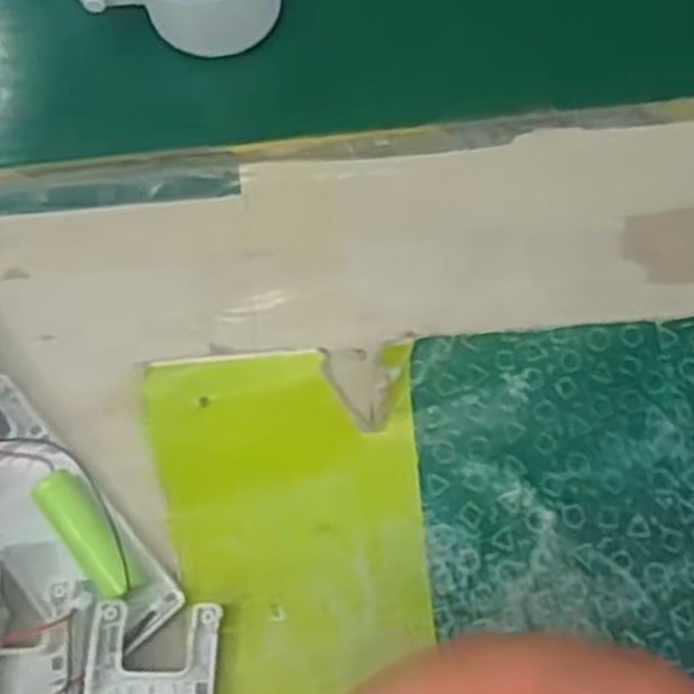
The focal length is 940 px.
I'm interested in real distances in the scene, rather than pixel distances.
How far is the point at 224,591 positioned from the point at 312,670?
0.039 meters

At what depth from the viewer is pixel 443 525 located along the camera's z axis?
0.327 m

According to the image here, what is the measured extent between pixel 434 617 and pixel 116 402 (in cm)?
13.7

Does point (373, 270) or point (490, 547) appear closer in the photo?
point (490, 547)

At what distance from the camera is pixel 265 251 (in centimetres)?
36.7

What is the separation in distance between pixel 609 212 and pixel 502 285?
5.4 cm

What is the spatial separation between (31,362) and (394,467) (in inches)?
5.47

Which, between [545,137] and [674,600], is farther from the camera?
[545,137]

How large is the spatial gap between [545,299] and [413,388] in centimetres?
6.3

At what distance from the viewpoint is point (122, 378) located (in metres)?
0.353

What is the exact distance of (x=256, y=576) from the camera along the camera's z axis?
326 mm

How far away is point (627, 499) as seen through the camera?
32.7 centimetres

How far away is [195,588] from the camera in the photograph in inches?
12.73

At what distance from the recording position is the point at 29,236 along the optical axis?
0.372m

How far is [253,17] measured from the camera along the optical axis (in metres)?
0.409

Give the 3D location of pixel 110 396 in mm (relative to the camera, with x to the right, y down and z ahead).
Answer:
(-86, 18, 351)

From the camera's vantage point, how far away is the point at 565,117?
38.7 centimetres

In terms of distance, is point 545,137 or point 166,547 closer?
point 166,547

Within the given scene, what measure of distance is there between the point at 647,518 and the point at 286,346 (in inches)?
5.62

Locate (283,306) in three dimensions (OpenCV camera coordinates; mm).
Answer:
(-24, -15, 356)

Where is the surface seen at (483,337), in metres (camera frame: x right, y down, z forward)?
(0.050, -0.004, 0.346)
